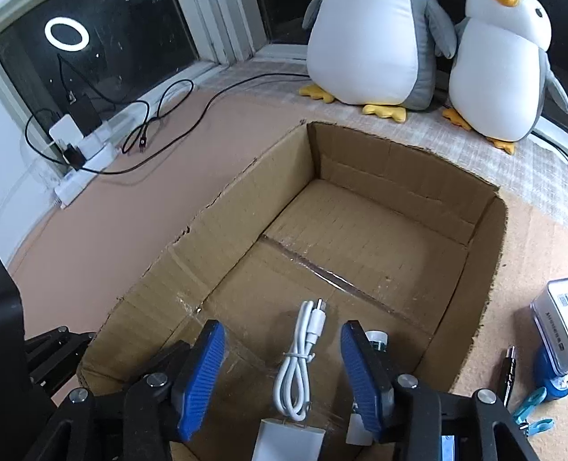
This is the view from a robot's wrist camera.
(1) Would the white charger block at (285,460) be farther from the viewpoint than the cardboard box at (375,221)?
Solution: no
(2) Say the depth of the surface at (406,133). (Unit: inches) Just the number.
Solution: 11.3
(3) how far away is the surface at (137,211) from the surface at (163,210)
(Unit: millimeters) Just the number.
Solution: 40
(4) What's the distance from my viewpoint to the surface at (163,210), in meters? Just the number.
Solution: 0.279
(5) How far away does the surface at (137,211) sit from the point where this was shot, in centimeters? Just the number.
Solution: 28.9
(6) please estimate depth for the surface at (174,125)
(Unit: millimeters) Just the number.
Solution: 392
